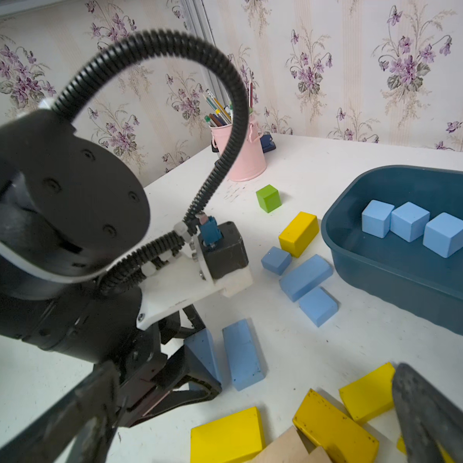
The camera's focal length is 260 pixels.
Would an arrow drawn from the gripper pointing toward the small blue cube seen at 445,232 aim to the left or right? Answer: right
Calling sorted(objects, key=lambda o: o.y) on pixel coordinates with y pointing down, which is first, the small blue cube seen at 445,232 or the block seen at 327,426? Answer: the small blue cube
Suppose the block seen at 327,426 leans over sideways onto the small blue cube seen at 445,232. Which side of the block seen at 327,426 should be propped, right or left, camera's view? Answer: right
If I slice the image with a vertical cut through the gripper, which piece, left or right, would not contain the block seen at 327,426? Answer: left
After a quarter turn clockwise of the image, which of the block seen at 327,426 or the small blue cube seen at 445,232 lies closer to the left edge? Answer: the block
